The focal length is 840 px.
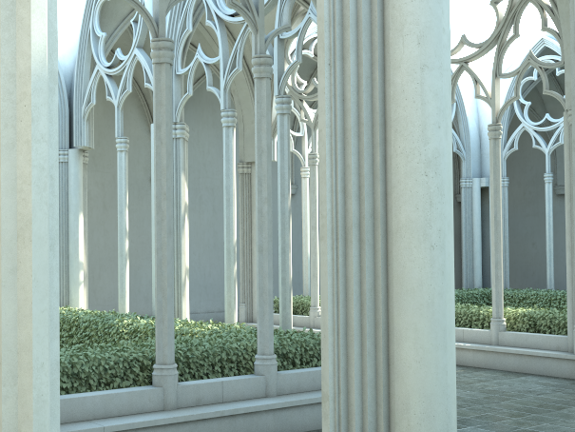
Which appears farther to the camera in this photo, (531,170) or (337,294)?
(531,170)

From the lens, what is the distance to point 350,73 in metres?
3.60

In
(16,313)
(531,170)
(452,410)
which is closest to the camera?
(16,313)

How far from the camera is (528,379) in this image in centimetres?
1289

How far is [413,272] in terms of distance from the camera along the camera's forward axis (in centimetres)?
351

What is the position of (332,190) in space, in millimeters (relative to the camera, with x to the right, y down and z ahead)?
(187, -106, 3590)

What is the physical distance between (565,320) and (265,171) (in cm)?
702

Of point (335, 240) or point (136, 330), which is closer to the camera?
point (335, 240)

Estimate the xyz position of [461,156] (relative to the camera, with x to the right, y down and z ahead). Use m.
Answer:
(4.96, -1.69, 24.68)

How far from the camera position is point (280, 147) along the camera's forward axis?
1157 cm

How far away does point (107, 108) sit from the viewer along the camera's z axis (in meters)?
22.1

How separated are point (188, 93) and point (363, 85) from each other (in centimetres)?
1003

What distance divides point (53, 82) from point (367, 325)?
1.63 meters

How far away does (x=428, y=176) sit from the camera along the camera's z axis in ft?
11.5

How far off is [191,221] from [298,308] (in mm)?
5851

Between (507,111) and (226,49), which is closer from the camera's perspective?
(226,49)

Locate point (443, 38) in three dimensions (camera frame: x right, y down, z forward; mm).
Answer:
(644, -736, 3588)

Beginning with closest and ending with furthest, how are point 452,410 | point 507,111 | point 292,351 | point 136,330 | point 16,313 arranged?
point 16,313 < point 452,410 < point 292,351 < point 136,330 < point 507,111

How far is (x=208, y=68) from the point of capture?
13.0 metres

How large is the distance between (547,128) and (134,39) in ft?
43.2

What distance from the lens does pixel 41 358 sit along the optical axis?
266 centimetres

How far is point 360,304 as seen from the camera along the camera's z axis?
357 cm

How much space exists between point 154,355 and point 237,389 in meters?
0.94
